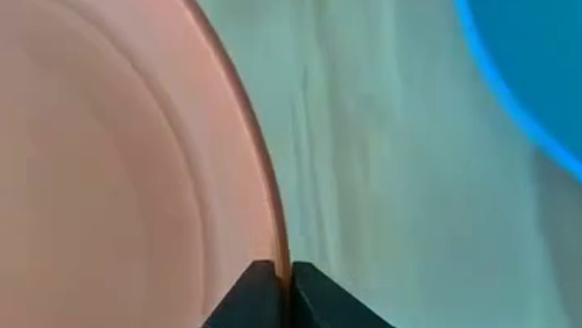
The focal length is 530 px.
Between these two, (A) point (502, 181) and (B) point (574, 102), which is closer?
(B) point (574, 102)

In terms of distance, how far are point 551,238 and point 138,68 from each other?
15.3 centimetres

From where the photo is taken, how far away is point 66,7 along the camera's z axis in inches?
4.74

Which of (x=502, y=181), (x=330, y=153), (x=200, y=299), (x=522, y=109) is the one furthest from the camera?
(x=330, y=153)

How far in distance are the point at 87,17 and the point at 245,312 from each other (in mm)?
80

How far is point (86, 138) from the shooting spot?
12.6 centimetres

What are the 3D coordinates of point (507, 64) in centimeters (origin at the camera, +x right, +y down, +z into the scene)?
(6.8, -3.1, 17.6)

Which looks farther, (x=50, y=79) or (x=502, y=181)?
(x=502, y=181)

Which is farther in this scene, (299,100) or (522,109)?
(299,100)

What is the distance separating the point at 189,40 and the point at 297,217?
5.02 inches

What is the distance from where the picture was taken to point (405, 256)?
8.23 inches

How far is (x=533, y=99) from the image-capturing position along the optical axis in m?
0.174

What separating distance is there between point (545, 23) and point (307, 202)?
0.106 meters

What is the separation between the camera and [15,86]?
0.129m

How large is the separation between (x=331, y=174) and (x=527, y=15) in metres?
0.088

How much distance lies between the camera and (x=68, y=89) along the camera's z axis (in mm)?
126

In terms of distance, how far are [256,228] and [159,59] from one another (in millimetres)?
42

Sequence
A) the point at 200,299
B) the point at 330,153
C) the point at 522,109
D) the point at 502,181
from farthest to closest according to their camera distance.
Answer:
the point at 330,153 > the point at 502,181 > the point at 522,109 > the point at 200,299

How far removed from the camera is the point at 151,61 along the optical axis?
116 millimetres

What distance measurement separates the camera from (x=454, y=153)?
20.6 cm

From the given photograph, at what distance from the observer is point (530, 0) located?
0.187 meters

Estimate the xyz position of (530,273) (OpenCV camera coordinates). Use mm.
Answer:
(84, 39, 195)

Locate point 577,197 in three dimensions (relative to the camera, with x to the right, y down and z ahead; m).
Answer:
(0.098, 0.012, 0.191)
